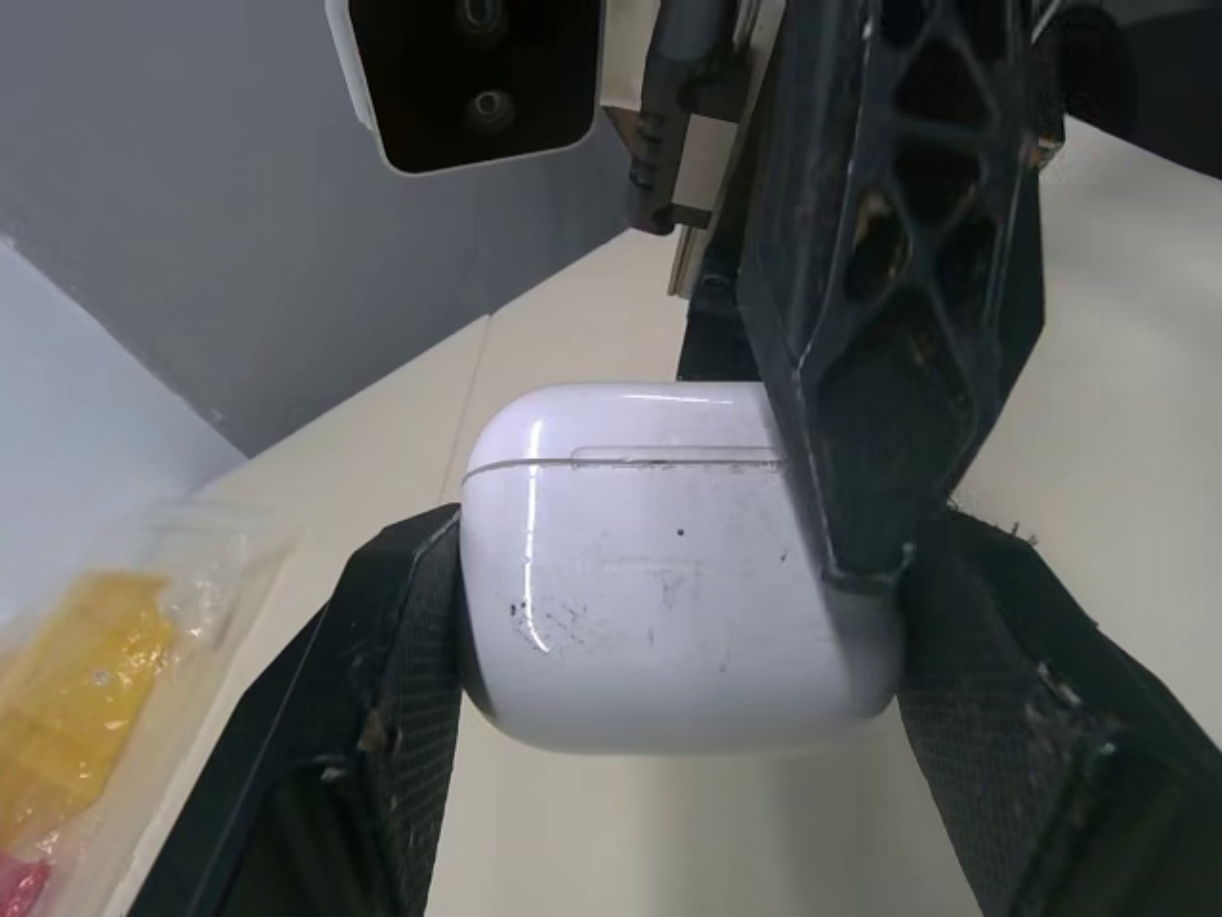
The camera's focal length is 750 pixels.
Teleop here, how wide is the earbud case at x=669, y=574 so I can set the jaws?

38 mm

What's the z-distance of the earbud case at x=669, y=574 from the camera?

78 mm

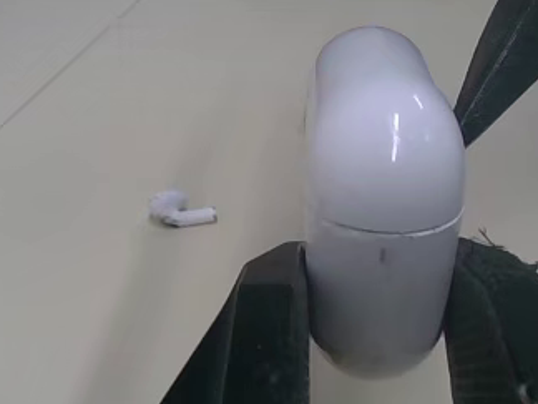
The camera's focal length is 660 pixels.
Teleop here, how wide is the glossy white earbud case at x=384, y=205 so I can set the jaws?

19 mm

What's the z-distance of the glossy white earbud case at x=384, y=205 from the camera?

75 mm

